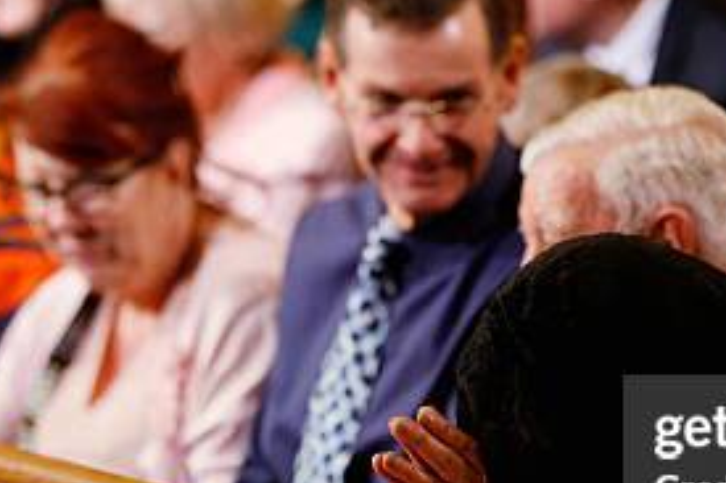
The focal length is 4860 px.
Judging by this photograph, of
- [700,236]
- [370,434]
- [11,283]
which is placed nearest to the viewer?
[700,236]

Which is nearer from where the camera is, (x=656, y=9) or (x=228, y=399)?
(x=228, y=399)

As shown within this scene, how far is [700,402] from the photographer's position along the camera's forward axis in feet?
14.4

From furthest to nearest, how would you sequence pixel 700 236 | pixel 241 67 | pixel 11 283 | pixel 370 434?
pixel 241 67 → pixel 11 283 → pixel 370 434 → pixel 700 236

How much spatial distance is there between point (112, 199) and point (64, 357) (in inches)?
16.7

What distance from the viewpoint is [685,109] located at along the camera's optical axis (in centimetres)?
544

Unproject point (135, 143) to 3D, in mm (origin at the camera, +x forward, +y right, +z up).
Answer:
(6866, -320, 138)

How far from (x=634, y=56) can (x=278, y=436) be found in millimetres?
2755

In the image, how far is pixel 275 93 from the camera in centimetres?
938

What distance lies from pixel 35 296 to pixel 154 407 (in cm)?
59

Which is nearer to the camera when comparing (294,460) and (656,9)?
(294,460)

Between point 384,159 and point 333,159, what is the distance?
8.31 feet

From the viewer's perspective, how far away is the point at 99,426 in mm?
6935

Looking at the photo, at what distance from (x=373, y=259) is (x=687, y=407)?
2190 millimetres

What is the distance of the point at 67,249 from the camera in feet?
22.5

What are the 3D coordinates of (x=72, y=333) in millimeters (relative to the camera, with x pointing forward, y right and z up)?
(7203, -430, -137)

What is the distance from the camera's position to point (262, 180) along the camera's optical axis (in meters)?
9.01

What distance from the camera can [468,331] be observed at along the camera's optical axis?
6.25 metres

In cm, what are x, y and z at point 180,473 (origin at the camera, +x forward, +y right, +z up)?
(689, -26, -33)

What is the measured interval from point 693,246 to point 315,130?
12.6ft

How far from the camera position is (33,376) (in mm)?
7235

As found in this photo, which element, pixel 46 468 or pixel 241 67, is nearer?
pixel 46 468

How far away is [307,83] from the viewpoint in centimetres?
941
